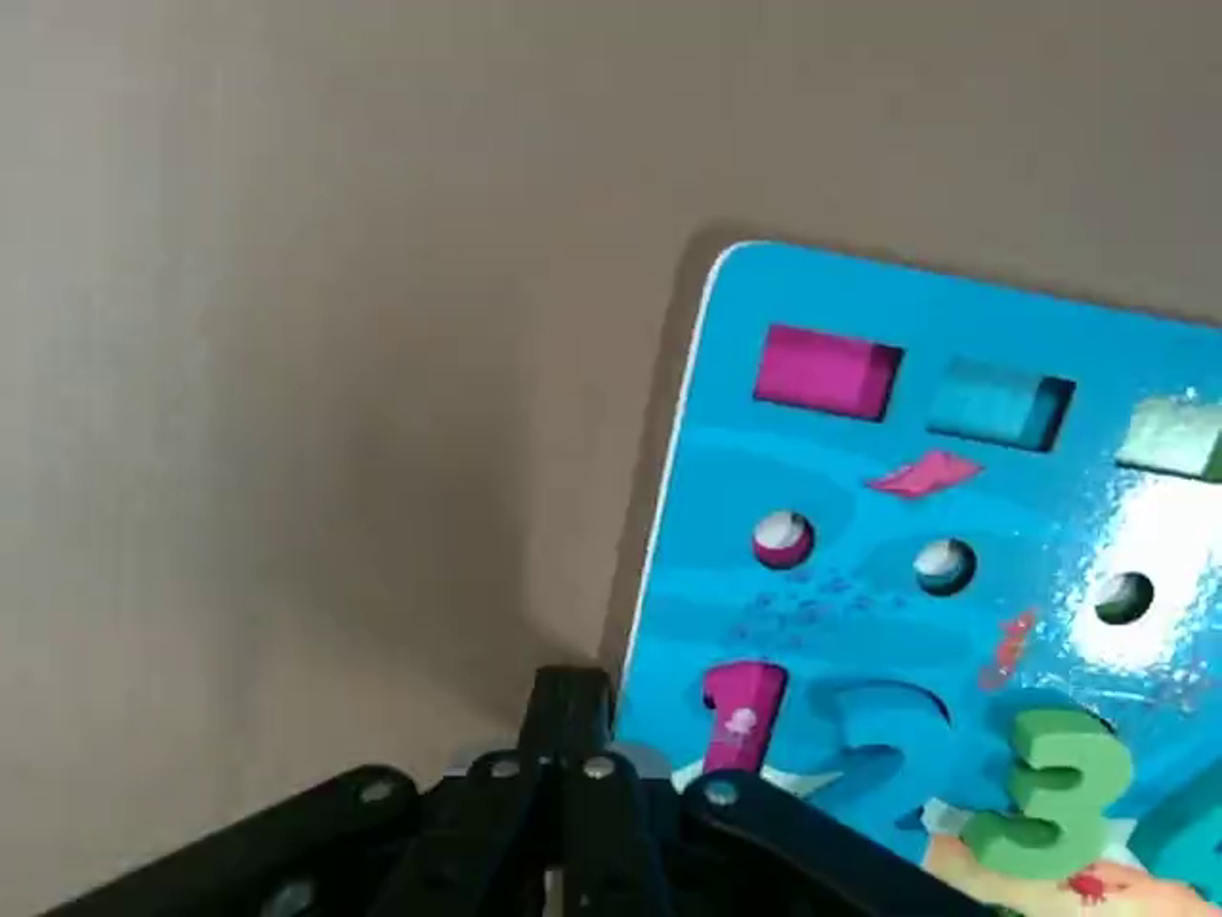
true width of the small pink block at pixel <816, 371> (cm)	1.3
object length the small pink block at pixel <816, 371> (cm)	2.4
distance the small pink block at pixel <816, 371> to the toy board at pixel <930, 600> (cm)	5.3
